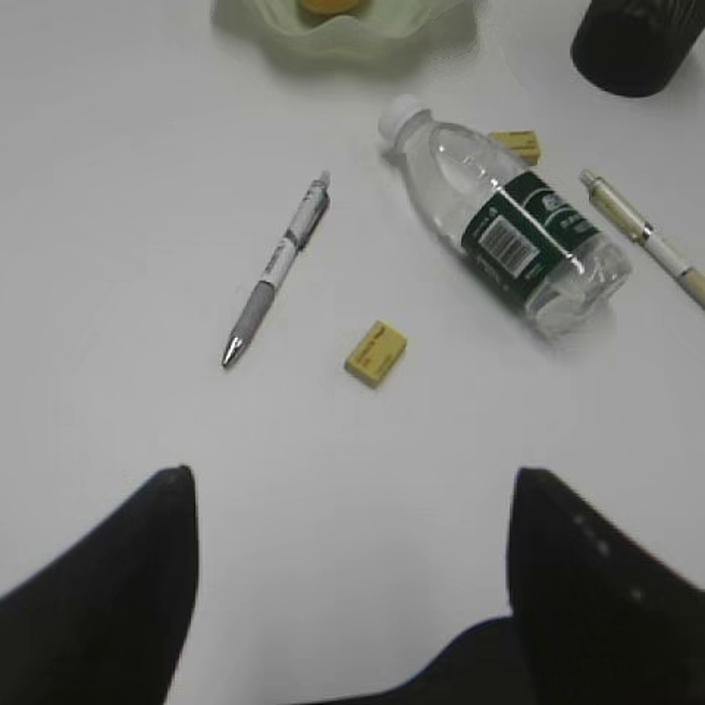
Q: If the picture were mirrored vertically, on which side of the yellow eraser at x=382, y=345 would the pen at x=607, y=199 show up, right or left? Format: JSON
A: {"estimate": "right"}
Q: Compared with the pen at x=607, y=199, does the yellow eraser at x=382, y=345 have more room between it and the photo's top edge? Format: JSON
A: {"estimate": "yes"}
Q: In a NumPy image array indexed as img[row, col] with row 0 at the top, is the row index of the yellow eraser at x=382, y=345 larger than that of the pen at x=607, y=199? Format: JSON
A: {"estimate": "yes"}
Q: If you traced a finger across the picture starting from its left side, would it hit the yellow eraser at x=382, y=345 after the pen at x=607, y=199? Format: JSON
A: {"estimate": "no"}
